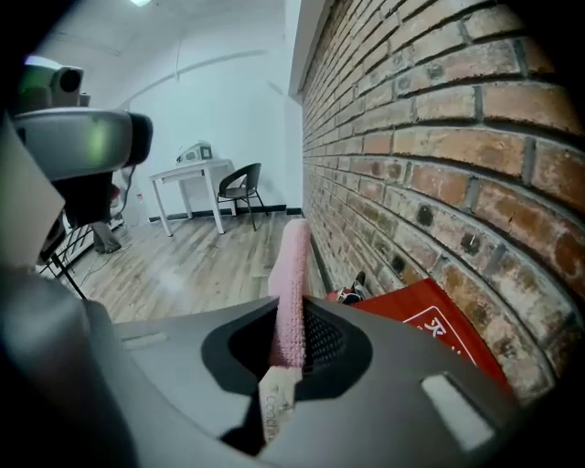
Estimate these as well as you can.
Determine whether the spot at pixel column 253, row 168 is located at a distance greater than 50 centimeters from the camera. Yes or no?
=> Yes.
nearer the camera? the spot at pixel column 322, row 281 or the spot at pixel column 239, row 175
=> The spot at pixel column 322, row 281.
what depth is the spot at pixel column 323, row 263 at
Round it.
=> 86 centimeters.
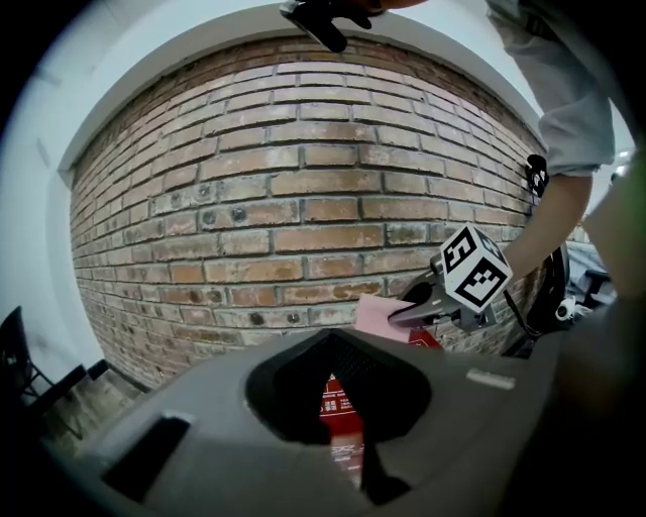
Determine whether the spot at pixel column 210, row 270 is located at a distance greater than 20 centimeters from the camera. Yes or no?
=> Yes.
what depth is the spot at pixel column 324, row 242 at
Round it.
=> 31 centimeters.
